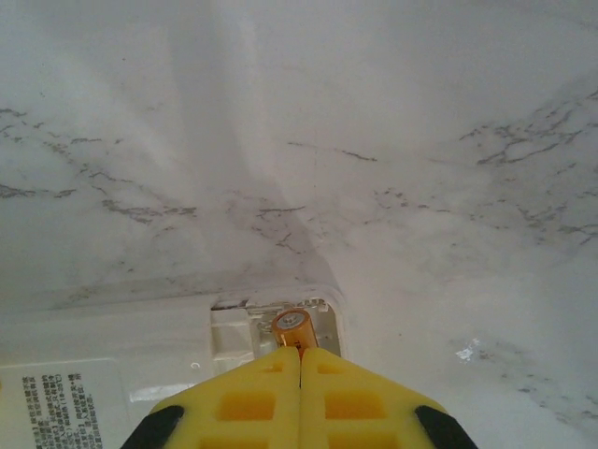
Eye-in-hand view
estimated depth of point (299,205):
0.105 m
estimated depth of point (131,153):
0.109 m
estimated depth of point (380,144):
0.101 m
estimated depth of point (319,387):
0.070 m
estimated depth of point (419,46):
0.097 m
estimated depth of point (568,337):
0.102 m
